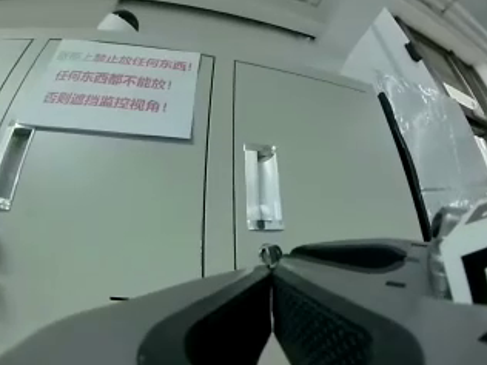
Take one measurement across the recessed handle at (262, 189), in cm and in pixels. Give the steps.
Actual size ≈ 10.5 cm
Edge pixels: (261, 144), (264, 229)
Size in pixels = √((264 − 261)² + (229 − 144)²) = 85 px
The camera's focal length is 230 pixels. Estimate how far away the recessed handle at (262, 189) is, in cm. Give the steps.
Depth = focal length × actual size / size in pixels = 230 × 10.5 / 85 = 28.4 cm
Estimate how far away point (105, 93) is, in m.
0.25
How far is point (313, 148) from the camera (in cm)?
32.5
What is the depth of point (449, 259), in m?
0.08
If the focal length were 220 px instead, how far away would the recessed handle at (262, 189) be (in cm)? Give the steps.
Depth = focal length × actual size / size in pixels = 220 × 10.5 / 85 = 27.2 cm
